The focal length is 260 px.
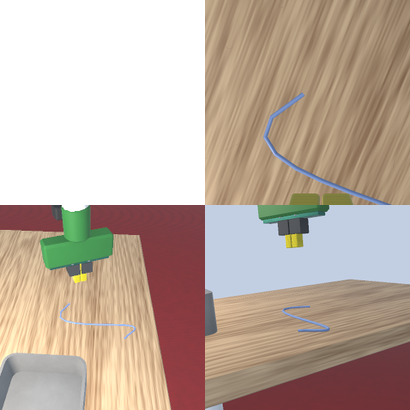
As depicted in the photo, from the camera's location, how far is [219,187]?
247 mm

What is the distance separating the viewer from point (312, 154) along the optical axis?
242 mm

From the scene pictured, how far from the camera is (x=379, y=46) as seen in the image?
0.776 feet

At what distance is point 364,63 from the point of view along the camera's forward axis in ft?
0.779

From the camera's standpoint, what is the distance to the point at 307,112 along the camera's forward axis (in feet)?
0.791

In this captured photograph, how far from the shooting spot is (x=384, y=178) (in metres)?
0.241

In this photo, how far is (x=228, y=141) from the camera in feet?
0.803
